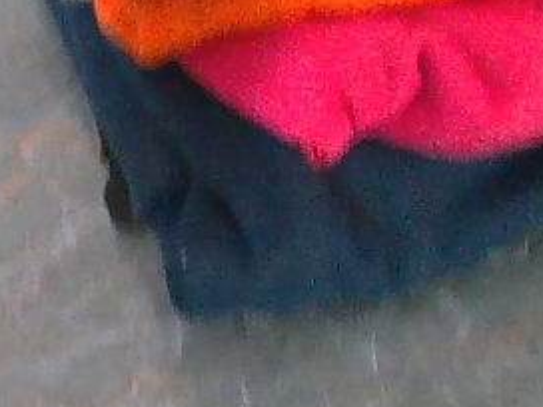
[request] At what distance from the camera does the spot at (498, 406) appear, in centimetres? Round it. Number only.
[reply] 17
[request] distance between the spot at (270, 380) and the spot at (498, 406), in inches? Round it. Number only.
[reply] 2
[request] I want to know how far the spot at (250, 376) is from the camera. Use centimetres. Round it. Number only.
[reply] 17
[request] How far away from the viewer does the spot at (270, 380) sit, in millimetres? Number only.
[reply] 171
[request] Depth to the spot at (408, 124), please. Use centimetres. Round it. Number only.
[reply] 16
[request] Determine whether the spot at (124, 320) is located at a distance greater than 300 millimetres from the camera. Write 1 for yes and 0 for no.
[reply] 0
